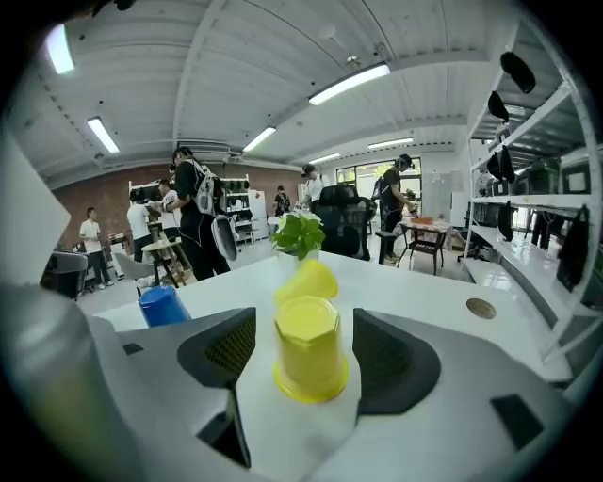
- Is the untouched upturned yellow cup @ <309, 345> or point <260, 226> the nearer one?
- the untouched upturned yellow cup @ <309, 345>
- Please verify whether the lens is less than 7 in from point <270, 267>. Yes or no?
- no
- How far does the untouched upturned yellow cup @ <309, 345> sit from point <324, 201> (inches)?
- 47.5 in
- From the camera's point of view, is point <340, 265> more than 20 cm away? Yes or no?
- yes
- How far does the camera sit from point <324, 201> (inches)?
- 47.1 in
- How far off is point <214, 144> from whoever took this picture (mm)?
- 2817 mm
